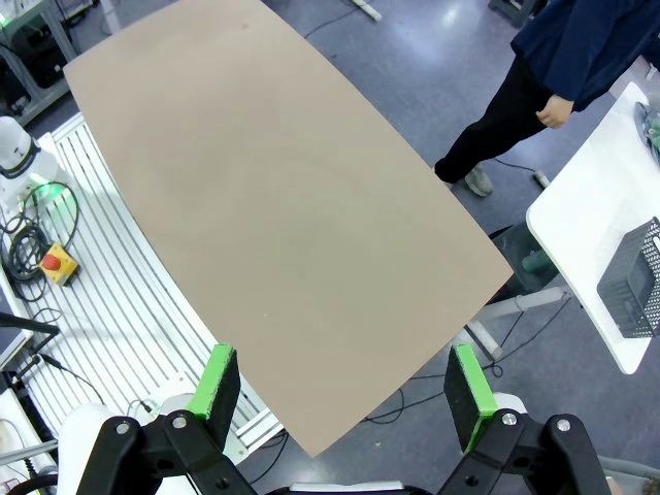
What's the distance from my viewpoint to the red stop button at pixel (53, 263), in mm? 697 millimeters
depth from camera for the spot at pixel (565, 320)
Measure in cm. 175.7 centimeters
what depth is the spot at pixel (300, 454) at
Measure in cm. 145.5 centimeters
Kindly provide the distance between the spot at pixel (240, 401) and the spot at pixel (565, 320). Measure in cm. 177.9 centimeters
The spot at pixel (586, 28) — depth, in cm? 66.4 centimeters
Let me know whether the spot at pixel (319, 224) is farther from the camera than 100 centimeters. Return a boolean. false
